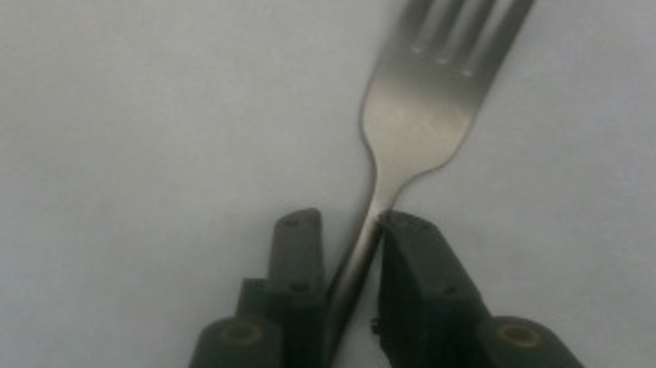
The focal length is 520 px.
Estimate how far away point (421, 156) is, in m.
0.110
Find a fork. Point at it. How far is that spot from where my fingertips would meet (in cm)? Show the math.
Where the fingertips would meet: at (346, 247), depth ≈ 11.2 cm
Fork: at (447, 46), depth ≈ 11.1 cm
Ahead = object depth − fingertip depth = 11.1 − 11.2 = -0.1 cm
Right of the fingertips ≈ 2.2 cm
Down from the fingertips ≈ -4.4 cm
Total distance = √(ahead² + right² + down²) = √((-0.1)² + 2.2² + (-4.4)²) = 4.9 cm
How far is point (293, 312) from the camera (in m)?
0.070
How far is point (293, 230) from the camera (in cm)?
8.8
